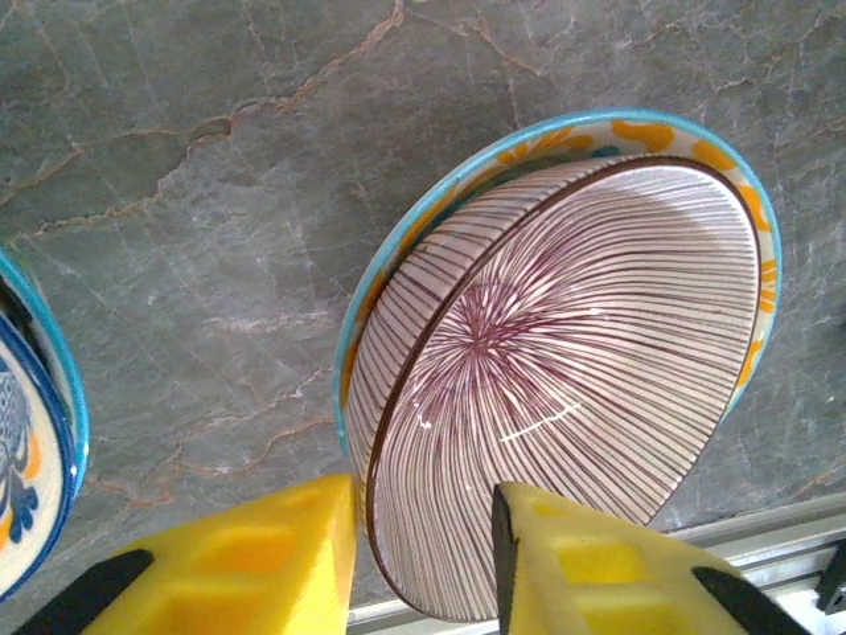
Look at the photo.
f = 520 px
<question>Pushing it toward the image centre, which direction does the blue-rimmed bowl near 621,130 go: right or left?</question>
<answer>left</answer>
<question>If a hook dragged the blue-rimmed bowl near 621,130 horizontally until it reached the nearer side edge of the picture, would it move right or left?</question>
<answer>right</answer>
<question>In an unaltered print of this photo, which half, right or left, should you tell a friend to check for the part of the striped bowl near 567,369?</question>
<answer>right</answer>
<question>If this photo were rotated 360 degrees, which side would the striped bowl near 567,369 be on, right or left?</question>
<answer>right</answer>
